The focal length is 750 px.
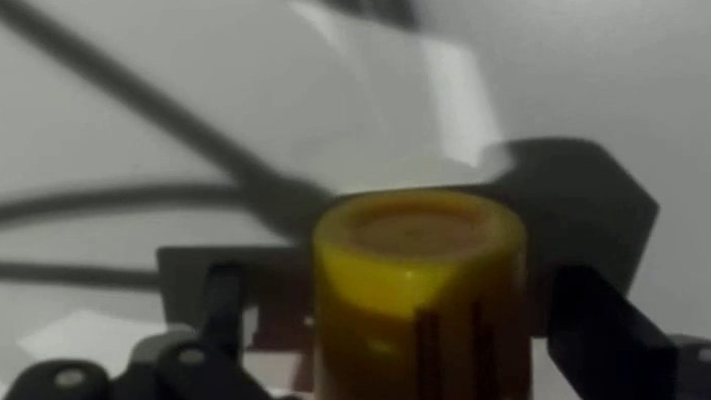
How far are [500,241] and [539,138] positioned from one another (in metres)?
0.030

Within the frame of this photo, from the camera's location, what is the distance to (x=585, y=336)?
6.06 inches

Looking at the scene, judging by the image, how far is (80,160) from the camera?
0.145 meters

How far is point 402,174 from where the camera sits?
0.507 ft

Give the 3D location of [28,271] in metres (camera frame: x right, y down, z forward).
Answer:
(-0.072, 0.016, 0.157)

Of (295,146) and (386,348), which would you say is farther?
(295,146)

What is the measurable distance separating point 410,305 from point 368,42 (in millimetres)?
49

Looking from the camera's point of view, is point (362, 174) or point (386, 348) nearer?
point (386, 348)

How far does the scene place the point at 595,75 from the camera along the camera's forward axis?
5.81 inches

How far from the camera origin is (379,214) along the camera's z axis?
148mm

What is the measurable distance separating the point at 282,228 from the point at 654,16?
81mm

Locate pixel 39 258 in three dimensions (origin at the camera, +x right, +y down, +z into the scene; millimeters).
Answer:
(-69, 13, 156)

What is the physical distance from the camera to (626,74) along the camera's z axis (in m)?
0.148

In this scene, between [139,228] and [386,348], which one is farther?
[139,228]

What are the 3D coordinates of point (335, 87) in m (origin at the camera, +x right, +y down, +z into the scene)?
(-0.004, -0.022, 0.143)

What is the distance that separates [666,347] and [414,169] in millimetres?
55

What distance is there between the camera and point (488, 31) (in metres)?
0.141

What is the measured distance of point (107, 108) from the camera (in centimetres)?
14.1

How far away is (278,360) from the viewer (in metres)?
0.177
